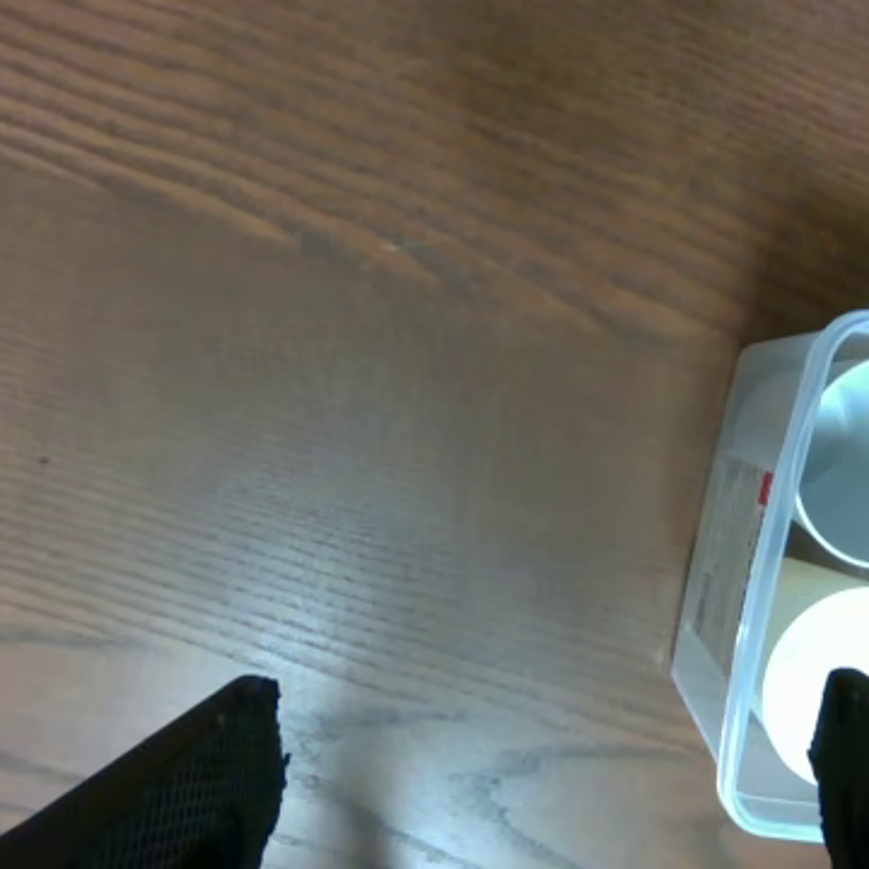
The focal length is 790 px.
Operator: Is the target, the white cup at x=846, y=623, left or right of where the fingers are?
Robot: Hmm, right.
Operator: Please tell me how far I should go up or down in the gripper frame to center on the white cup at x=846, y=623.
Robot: It's 11.0cm down.
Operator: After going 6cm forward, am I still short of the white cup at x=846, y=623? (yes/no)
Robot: yes
